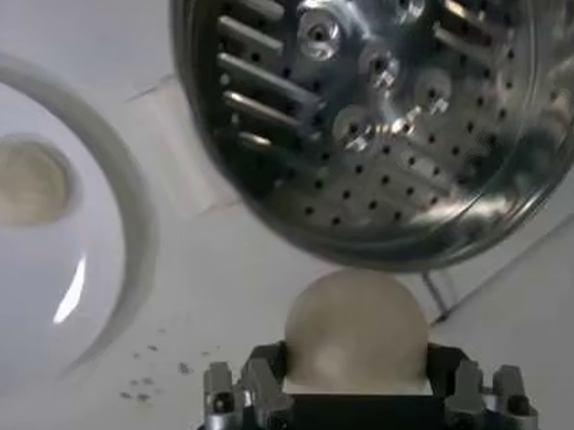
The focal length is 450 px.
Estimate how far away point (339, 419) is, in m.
0.155
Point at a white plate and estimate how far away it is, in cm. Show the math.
Pixel: (35, 278)
Edge pixels: (10, 88), (10, 389)
Size in pixels = 389 - 88 = 301 px
True size ≈ 30.0 cm
Distance from the camera = focal length × true size / size in pixels = 450 × 30.0 / 301 = 44.9 cm
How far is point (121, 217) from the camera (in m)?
0.465
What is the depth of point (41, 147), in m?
0.421
